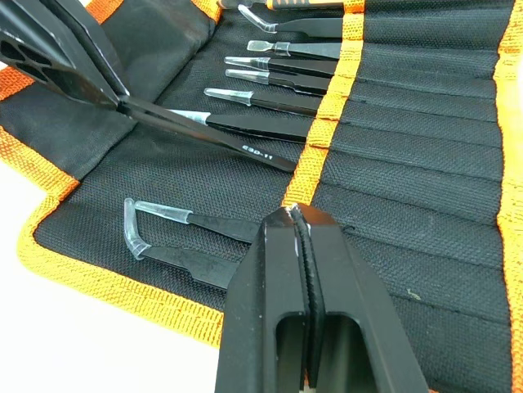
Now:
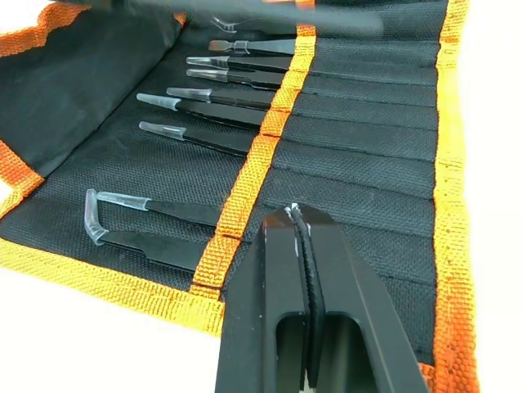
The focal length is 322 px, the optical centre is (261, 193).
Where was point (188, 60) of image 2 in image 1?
[226, 59]
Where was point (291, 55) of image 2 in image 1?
[336, 59]
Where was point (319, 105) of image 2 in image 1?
[368, 115]
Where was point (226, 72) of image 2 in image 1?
[267, 74]
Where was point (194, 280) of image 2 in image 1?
hidden
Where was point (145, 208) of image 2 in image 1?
[187, 221]
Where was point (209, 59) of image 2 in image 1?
[248, 59]
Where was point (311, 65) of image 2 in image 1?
[358, 70]
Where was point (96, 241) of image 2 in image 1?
[137, 255]
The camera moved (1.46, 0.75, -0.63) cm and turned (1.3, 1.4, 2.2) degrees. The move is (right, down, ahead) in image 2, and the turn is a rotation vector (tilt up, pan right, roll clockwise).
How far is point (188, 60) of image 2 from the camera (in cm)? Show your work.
Match in image 1: (226, 59)
Lens distortion: small
With the camera's turn undone = (226, 59) rotated by (-1.3, -1.4, -2.2) degrees = (213, 69)
Parallax in x = 213 - 188 = 25 px
Pixels from centre = 213 - 261 = -48 px
Depth = (focal length · move right - pixels from centre · move ahead) / parallax = (322 · 1.46 - (-48) · (-0.63)) / 25 = (470.12 - 30.24) / 25 = 439.88 / 25 = 17.6 cm
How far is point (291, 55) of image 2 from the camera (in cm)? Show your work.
Match in image 1: (336, 59)
Lens distortion: small
With the camera's turn undone = (336, 59) rotated by (-1.3, -1.4, -2.2) degrees = (322, 66)
Parallax in x = 322 - 291 = 31 px
Pixels from centre = 322 - 261 = 61 px
Depth = (focal length · move right - pixels from centre · move ahead) / parallax = (322 · 1.46 - 61 · (-0.63)) / 31 = (470.12 - (-38.43)) / 31 = 508.55 / 31 = 16.4 cm
